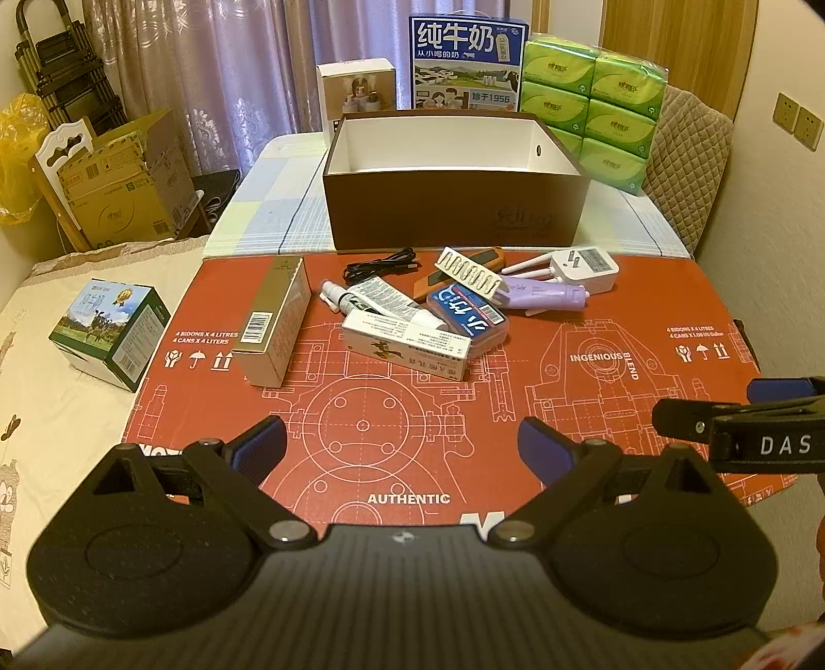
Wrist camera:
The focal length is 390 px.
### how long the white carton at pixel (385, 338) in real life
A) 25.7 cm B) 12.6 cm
B

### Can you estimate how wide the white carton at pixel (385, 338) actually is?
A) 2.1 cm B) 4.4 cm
B

